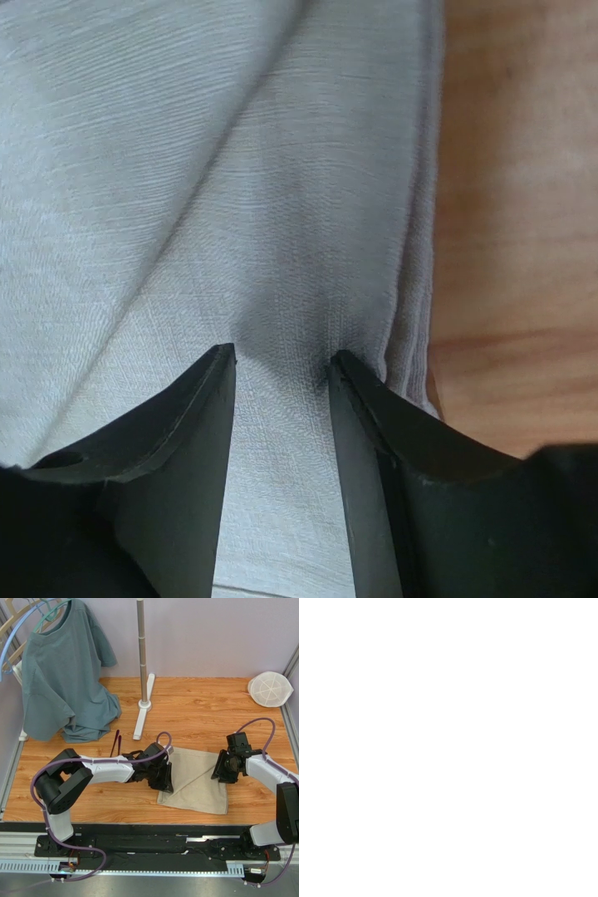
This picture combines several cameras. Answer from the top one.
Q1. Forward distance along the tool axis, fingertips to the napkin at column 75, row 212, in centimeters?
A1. The approach-axis offset between the TCP and the napkin at column 75, row 212 is 3.0 centimeters.

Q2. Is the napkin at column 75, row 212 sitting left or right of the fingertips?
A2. With the gripper as reference, the napkin at column 75, row 212 sits to the left.

